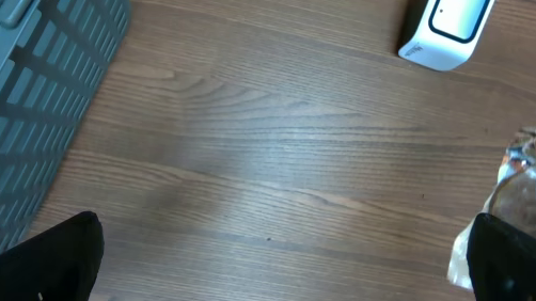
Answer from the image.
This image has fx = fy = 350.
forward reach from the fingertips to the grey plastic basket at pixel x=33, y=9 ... 12.8 centimetres
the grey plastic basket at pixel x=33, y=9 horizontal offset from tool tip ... Left 13.9 centimetres
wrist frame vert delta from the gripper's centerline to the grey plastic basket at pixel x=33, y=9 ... Up 3.8 centimetres
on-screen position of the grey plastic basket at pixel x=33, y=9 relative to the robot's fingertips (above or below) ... Above
